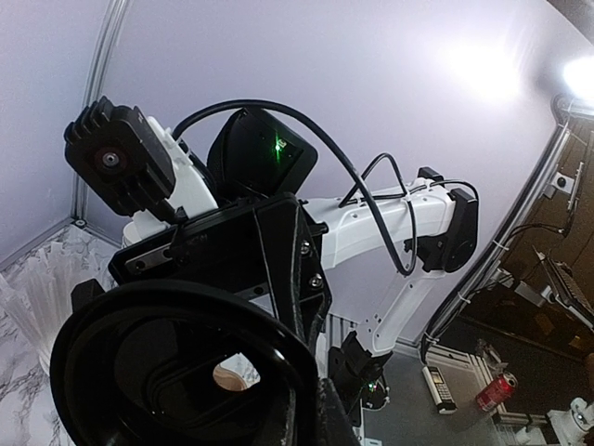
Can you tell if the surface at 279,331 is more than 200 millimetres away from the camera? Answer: Nope.
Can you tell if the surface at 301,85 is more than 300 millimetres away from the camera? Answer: Yep.
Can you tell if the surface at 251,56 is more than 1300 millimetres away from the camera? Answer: Nope.
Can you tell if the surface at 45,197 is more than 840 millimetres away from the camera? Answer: Nope.
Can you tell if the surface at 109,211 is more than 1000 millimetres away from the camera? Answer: Nope.
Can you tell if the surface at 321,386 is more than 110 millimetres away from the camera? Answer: Nope.
